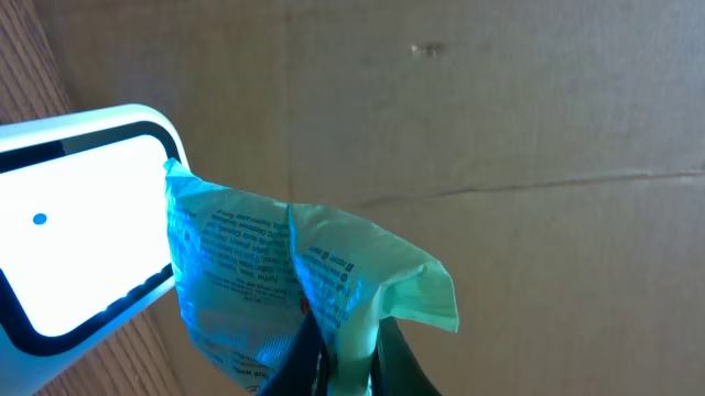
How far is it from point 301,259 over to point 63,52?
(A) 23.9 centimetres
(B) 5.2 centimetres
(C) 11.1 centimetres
A

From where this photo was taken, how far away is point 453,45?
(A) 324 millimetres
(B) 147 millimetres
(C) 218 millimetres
C

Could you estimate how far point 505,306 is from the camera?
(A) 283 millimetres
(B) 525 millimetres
A

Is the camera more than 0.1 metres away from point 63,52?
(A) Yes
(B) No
A

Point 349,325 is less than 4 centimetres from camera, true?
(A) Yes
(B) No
B

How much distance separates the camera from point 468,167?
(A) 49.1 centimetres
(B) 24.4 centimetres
B

